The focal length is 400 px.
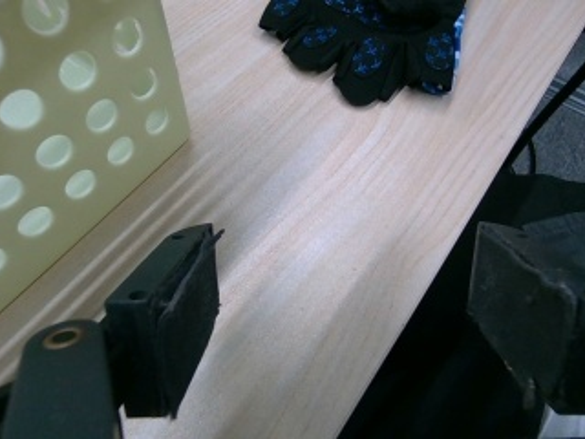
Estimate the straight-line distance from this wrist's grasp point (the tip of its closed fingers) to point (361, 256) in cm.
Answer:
2.0

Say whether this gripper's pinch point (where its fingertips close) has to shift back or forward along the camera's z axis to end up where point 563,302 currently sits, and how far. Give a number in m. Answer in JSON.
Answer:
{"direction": "back", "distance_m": 0.051}

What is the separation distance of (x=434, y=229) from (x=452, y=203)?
0.014 metres

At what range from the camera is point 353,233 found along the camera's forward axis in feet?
0.444

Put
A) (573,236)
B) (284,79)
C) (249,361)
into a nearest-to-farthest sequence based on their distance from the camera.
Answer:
(249,361) → (284,79) → (573,236)

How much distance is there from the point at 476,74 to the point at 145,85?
141 millimetres

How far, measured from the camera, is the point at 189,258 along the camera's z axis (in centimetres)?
8.0

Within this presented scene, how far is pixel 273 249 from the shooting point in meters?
0.132

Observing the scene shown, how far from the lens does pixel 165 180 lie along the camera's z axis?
143 millimetres

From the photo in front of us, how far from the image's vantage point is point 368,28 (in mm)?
175

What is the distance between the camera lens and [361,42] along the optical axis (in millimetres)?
169

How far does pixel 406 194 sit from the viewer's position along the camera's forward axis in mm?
143

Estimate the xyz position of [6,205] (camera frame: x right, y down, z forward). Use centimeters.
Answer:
(-6.9, -0.3, 9.9)

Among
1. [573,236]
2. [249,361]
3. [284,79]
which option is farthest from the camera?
[573,236]

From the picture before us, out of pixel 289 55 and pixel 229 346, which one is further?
pixel 289 55

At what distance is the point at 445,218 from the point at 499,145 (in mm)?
45

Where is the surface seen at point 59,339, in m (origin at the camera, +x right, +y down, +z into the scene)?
(-0.037, 0.019, 0.064)

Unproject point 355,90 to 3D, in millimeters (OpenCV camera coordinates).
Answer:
(26, -53, 163)

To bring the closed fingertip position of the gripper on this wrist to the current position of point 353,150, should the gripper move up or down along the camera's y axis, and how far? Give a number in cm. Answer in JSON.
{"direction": "up", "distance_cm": 3.4}

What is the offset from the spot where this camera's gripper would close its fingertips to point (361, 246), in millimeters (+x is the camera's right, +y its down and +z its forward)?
(7, 1, 21)

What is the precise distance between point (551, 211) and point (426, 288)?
18.2 cm

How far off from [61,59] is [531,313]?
0.357 feet

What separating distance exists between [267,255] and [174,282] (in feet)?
0.196

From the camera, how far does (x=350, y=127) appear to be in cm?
15.7

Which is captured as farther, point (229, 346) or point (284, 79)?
point (284, 79)

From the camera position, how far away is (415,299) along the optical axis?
0.125m

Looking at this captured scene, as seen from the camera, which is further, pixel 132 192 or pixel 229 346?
pixel 132 192
